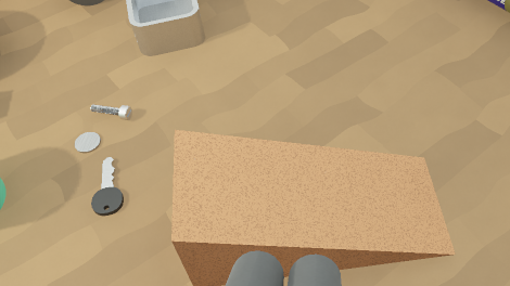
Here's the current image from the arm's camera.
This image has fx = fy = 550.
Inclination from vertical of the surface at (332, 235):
69 deg
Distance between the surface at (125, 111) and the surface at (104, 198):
7.6 centimetres
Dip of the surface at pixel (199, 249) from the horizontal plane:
90 deg
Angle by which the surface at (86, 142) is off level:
0 deg
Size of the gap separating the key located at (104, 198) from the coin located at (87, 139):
1.6 centimetres
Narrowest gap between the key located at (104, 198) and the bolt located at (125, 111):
3.6 centimetres
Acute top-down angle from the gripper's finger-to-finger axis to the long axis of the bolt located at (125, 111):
9 deg
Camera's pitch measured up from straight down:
38 deg
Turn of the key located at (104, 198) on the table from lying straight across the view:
83 deg
